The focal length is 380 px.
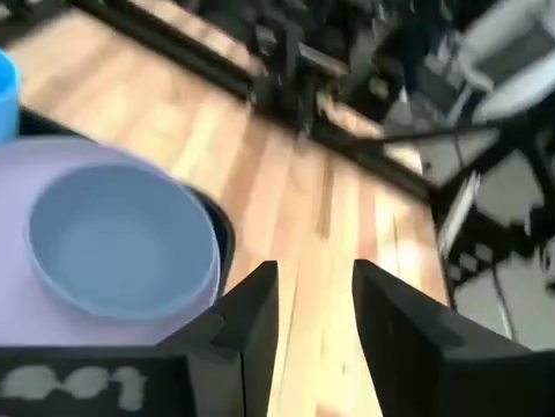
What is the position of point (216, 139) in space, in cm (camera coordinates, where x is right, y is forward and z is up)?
(-9.0, 55.9, 10.2)

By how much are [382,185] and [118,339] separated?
0.539 metres

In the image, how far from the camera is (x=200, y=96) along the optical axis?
60.1 centimetres

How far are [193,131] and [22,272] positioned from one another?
0.969ft

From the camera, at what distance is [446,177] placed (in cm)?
72.8

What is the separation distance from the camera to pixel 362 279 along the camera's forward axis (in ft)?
0.308

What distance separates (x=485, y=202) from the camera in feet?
2.893

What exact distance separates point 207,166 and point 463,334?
47.8cm

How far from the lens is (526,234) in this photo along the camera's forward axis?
785mm

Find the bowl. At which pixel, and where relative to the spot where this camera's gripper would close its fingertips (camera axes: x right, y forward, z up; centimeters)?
(121,238), offset (-16.7, 26.4, -0.9)

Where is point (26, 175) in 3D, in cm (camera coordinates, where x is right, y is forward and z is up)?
(-24.2, 36.3, 3.2)

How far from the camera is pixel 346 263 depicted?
1.762 ft

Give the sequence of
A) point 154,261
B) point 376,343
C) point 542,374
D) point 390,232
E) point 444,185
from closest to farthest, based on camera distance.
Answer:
point 542,374 < point 376,343 < point 154,261 < point 390,232 < point 444,185

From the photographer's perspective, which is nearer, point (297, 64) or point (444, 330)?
point (444, 330)

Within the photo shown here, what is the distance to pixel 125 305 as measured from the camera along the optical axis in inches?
13.05

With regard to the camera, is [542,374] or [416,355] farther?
[416,355]

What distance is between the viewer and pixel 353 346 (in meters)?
0.454

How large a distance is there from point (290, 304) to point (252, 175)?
200mm
